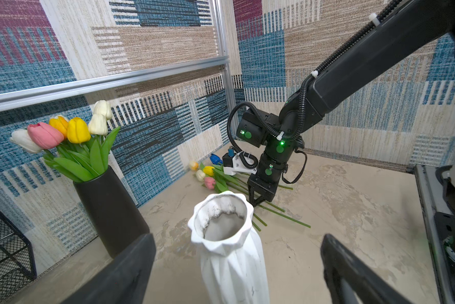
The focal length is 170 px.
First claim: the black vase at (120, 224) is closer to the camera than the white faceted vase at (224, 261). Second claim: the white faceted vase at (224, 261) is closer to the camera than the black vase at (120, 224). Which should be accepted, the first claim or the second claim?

The second claim.

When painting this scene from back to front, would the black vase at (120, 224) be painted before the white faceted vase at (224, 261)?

Yes.

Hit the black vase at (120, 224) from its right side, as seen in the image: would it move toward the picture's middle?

No.

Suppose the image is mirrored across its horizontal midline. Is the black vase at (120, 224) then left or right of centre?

Left.

